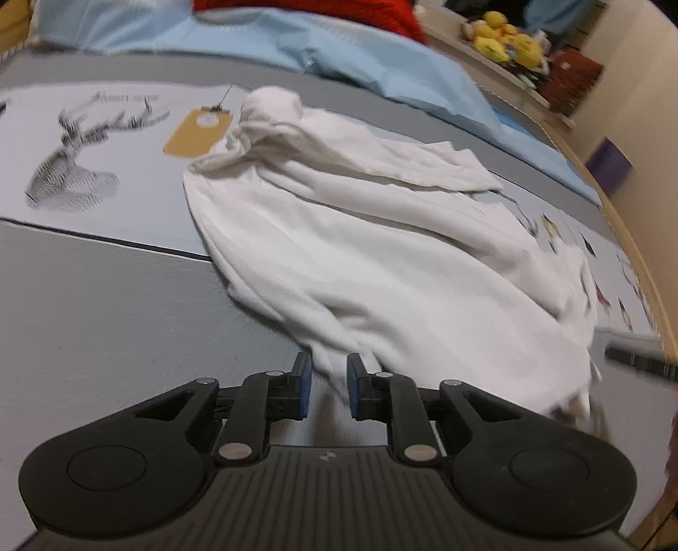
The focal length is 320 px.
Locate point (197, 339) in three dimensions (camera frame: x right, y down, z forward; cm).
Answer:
(-9.4, 3.8, 20.6)

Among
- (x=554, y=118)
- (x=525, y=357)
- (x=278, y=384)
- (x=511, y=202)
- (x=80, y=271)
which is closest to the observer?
(x=278, y=384)

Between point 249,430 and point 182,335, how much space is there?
0.523 ft

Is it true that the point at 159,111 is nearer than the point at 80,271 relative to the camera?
No

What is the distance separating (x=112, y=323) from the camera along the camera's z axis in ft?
0.62

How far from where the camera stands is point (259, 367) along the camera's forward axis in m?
0.21

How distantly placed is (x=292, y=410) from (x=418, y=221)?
0.25 metres

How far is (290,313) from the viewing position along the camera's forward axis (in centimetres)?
21.5

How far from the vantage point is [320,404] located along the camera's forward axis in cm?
20.9

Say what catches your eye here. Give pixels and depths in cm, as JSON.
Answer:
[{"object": "crumpled white garment", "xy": [381, 254], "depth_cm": 29.7}, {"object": "grey bed cover", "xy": [106, 318], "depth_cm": 18.8}]

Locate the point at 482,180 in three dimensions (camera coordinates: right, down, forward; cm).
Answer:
(26.3, -18.1, 48.5)

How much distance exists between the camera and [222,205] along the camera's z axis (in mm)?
273

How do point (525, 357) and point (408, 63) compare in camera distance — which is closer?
point (525, 357)

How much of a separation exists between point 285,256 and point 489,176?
17.62 inches

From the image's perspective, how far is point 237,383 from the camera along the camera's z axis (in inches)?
7.86

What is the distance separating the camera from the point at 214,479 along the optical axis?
0.165 feet

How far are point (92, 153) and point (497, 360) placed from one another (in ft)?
1.54

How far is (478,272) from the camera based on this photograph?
0.938 feet
